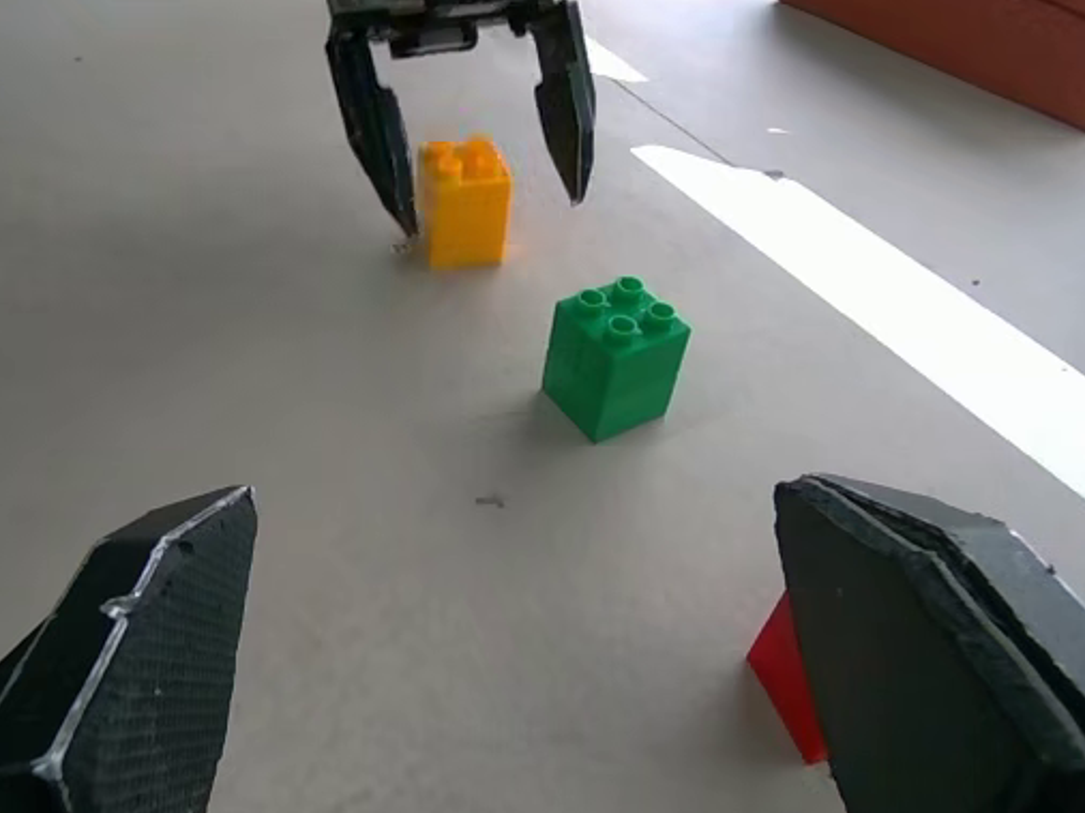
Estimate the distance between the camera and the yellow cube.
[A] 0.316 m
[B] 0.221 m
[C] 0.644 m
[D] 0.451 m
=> [A]
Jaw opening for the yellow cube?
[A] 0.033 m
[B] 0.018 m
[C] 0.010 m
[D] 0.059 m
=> [A]
